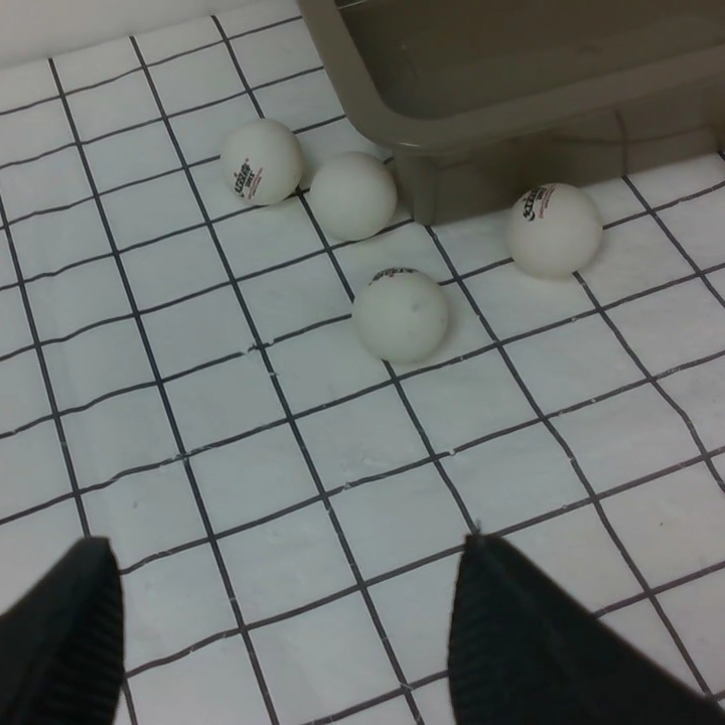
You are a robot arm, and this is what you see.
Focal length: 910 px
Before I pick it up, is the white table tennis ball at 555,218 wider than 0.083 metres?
No
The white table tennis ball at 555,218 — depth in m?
0.382
